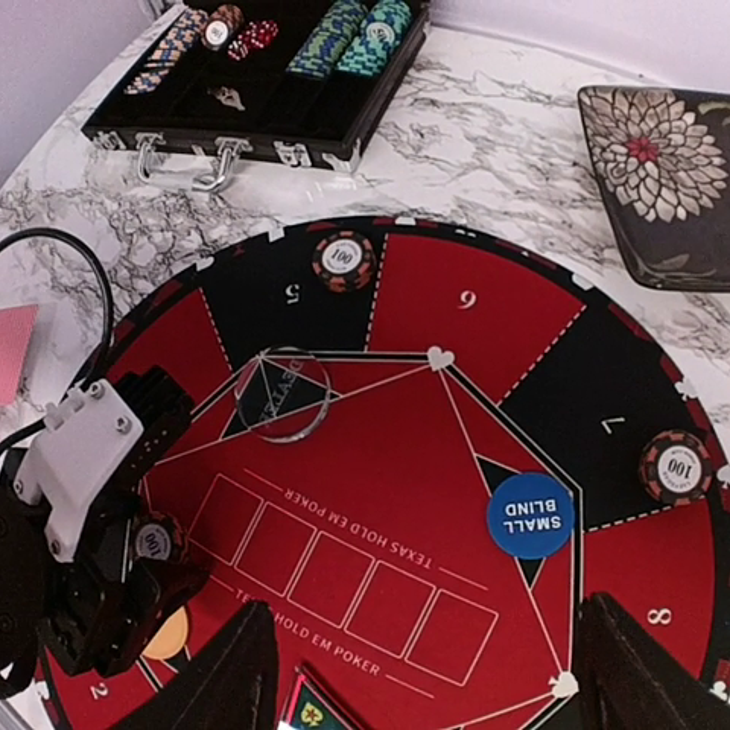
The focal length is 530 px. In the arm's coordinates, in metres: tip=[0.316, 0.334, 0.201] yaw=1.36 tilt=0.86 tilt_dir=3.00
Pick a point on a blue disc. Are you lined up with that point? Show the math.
Blue disc: pixel (531, 516)
Going straight down, the gripper lands at: (453, 591)
Gap right in the image ≈ 0.044 m
Gap up in the image ≈ 0.039 m
Image right, in the arm's axes = (cos(yaw), sin(yaw)) = (cos(1.36), sin(1.36)) = (0.209, 0.978)
Image up, in the arm's axes = (-sin(yaw), cos(yaw)) = (-0.978, 0.209)
Move = gap right · image right + gap up · image up = 0.044 · (0.209, 0.978) + 0.039 · (-0.978, 0.209) = (-0.029, 0.051) m
Goal = tip + move = (0.316, 0.334) + (-0.029, 0.051) = (0.287, 0.385) m
Length of the move = √((-0.029)² + 0.051²) = 0.059 m
Lined up (within 0.02 m)? 0.059 ≥ 0.02, so no
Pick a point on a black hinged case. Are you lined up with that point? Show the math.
Black hinged case: pixel (298, 122)
Going straight down, the gripper lands at: (453, 591)
Gap right in the image ≈ -0.107 m
Gap up in the image ≈ 0.334 m
Image right, in the arm's axes = (cos(yaw), sin(yaw)) = (cos(1.36), sin(1.36)) = (0.209, 0.978)
Image up, in the arm's axes = (-sin(yaw), cos(yaw)) = (-0.978, 0.209)
Move = gap right · image right + gap up · image up = -0.107 · (0.209, 0.978) + 0.334 · (-0.978, 0.209) = (-0.349, -0.035) m
Goal = tip + move = (0.316, 0.334) + (-0.349, -0.035) = (-0.033, 0.299) m
Length of the move = √((-0.349)² + (-0.035)²) = 0.351 m
Lined up (within 0.02 m)? 0.351 ≥ 0.02, so no
